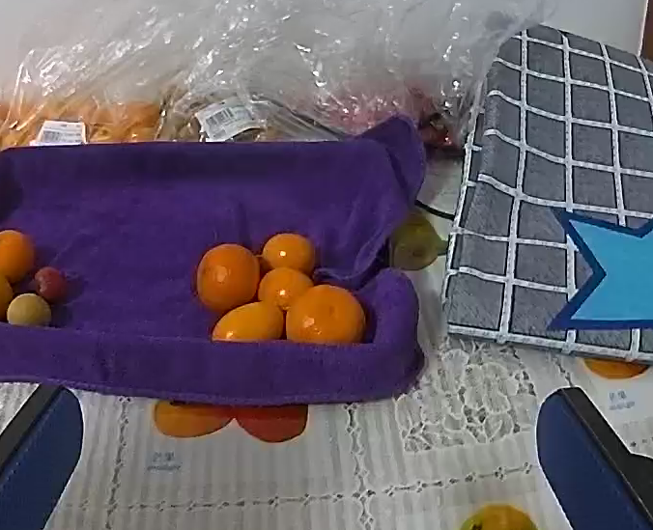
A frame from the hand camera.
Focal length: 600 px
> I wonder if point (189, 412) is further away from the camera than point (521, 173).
No.
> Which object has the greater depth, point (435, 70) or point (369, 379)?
Point (435, 70).
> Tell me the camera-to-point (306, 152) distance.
44.9cm.
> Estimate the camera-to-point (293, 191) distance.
45.2cm.
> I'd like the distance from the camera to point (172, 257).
40.0cm.
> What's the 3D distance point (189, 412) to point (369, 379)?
9.8cm.
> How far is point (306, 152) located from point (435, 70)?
11.8cm.
